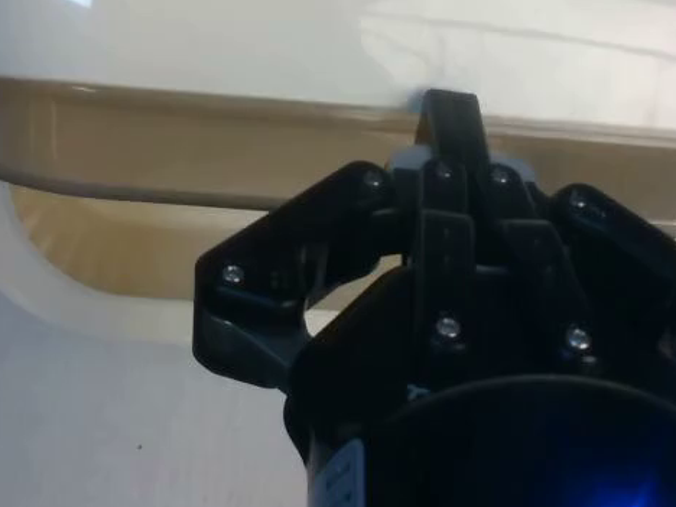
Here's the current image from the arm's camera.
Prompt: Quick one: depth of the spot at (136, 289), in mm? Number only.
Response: 395

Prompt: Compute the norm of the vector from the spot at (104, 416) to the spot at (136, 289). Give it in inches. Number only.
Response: 7.1

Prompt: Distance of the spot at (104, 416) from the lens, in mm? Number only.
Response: 544

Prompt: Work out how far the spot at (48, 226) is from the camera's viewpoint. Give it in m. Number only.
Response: 0.412

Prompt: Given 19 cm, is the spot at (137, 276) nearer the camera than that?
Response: no

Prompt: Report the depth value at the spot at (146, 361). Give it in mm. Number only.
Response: 540

